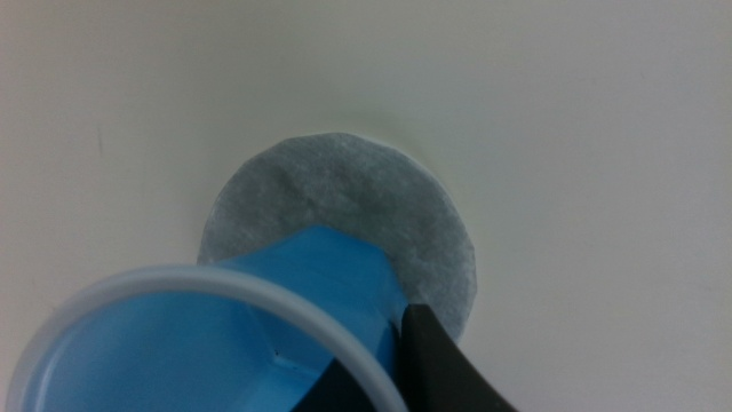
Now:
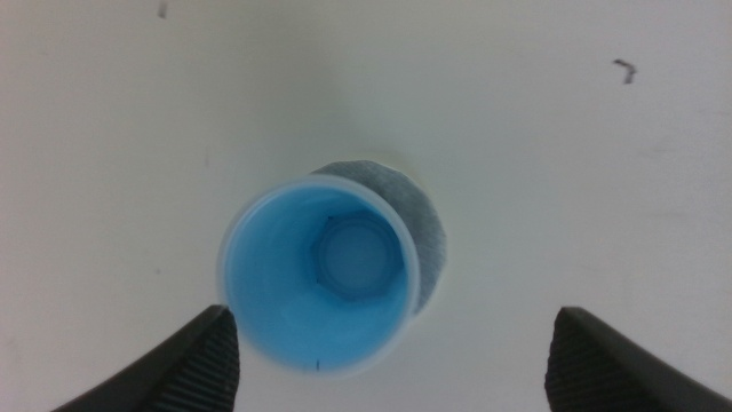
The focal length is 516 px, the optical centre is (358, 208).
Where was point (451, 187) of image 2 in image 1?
[478, 167]
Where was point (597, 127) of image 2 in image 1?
[724, 54]
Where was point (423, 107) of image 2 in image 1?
[427, 37]
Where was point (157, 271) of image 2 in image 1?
[47, 313]
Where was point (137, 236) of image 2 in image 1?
[14, 263]
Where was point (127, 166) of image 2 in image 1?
out of view
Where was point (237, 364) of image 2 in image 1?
on the gripper
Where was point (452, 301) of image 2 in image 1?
[487, 345]
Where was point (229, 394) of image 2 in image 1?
on the gripper
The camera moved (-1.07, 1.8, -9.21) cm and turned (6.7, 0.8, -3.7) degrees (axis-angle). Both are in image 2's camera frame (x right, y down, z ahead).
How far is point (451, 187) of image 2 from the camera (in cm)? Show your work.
Match in image 1: (478, 167)
Lens distortion: small
Corrected for the turn = (478, 167) rotated by (-6.7, -0.8, 3.7) degrees = (471, 235)
Parallax in y = 235 − 187 = 48 px
Pixels from centre = 235 − 208 = 27 px
Depth = (focal length × move down − pixels from centre × move ahead) / parallax = (516 × 1.8 − 27 × (-9.21)) / 48 = (928.8 − (-248.67)) / 48 = 1177.47 / 48 = 24.5 cm
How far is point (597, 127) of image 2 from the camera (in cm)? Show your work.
Match in image 1: (724, 54)
Lens distortion: small
Corrected for the turn = (724, 54) rotated by (-6.7, -0.8, 3.7) degrees = (711, 142)
Parallax in x = 711 − 597 = 114 px
Pixels from centre = 711 − 358 = 353 px
Depth = (focal length × move right − pixels from centre × move ahead) / parallax = (516 × (-1.07) − 353 × (-9.21)) / 114 = (-552.12 − (-3251.13)) / 114 = 2699.01 / 114 = 23.7 cm
